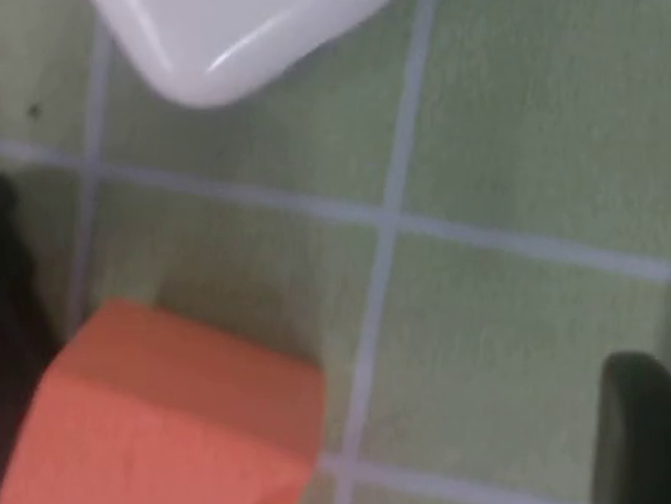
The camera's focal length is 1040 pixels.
I want to know how far the spot at pixel 444,482 is from the camera.
0.157 meters
How far into the scene is the spot at pixel 64,269, counting from the camera?
0.163 meters
What's the camera's distance to the spot at pixel 277,0?
0.123 meters
Work out how far the spot at pixel 126,190 is from the camera's viewpoint.
0.159 meters
